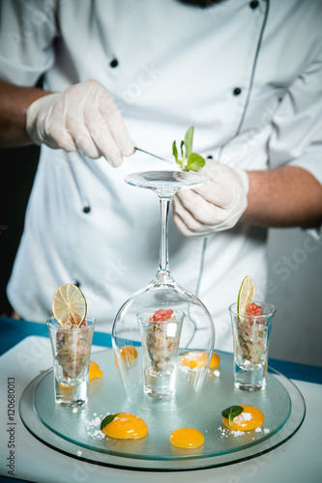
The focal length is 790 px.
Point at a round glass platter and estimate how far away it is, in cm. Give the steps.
Location: (161, 421)
Opposite edges: (23, 421), (302, 419)
Size in the image = √((302 − 23)² + (421 − 419)²) = 279 px
Real size ≈ 29.6 cm
Distance = focal length × real size ÷ size in the image = 790 × 29.6 ÷ 279 = 83.8 cm
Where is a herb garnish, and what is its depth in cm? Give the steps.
Location: (188, 154)
Opposite edges: (187, 130), (191, 170)
Size in the image = √((191 − 187)² + (170 − 130)²) = 40 px
Real size ≈ 4.8 cm
Distance = focal length × real size ÷ size in the image = 790 × 4.8 ÷ 40 = 94.8 cm
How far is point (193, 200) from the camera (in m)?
1.084
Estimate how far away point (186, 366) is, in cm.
90.8
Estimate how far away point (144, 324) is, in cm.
86.0
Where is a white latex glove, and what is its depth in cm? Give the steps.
Location: (80, 123)
Opposite edges: (28, 108), (132, 142)
Size in the image = √((132 − 28)² + (142 − 108)²) = 109 px
Real size ≈ 15.1 cm
Distance = focal length × real size ÷ size in the image = 790 × 15.1 ÷ 109 = 109.4 cm
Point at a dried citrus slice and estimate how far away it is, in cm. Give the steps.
Location: (69, 304)
Opposite edges: (64, 283), (74, 324)
Size in the image = √((74 − 64)² + (324 − 283)²) = 42 px
Real size ≈ 4.7 cm
Distance = focal length × real size ÷ size in the image = 790 × 4.7 ÷ 42 = 88.4 cm
